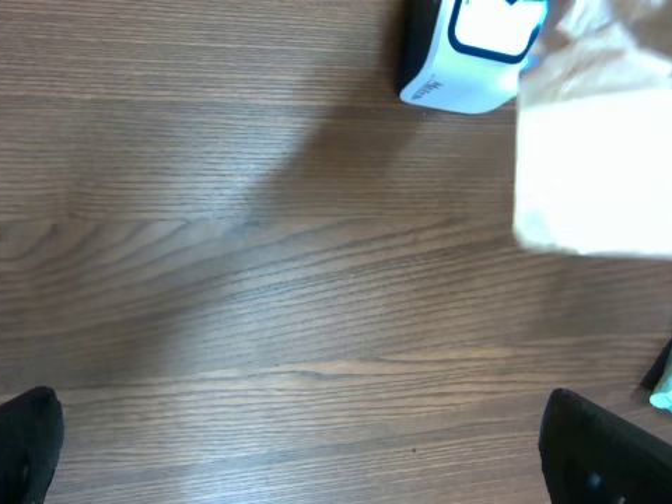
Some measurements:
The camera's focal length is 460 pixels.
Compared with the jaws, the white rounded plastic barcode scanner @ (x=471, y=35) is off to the right.
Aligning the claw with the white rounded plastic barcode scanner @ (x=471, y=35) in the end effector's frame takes 126 mm right and 70 mm up.
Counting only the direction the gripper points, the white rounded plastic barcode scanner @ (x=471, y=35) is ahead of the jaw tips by 289 mm.
